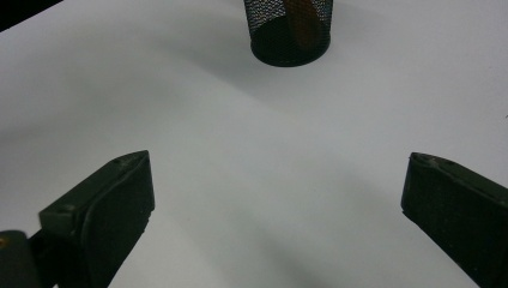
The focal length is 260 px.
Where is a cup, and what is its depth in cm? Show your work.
Pixel: (290, 30)
Edges: (249, 33), (330, 33)
Span in the image = 330 - 249 = 81 px
Real span ≈ 7.7 cm
Depth = focal length × real span / span in the image = 260 × 7.7 / 81 = 24.7 cm
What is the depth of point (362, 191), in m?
0.174
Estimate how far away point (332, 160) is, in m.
0.191
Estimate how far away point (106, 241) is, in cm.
6.2
